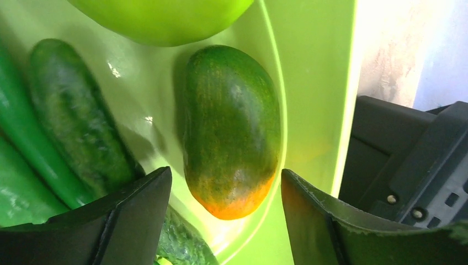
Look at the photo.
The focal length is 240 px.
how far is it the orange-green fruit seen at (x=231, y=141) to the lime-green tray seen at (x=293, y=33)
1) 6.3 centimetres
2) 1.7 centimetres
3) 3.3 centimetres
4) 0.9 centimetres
1
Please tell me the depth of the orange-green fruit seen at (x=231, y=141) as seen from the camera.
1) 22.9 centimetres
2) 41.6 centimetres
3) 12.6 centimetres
3
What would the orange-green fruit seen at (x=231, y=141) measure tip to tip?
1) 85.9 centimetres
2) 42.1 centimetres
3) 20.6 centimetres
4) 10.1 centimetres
4
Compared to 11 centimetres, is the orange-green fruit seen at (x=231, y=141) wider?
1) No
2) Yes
1
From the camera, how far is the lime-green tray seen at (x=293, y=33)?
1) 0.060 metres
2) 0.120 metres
2
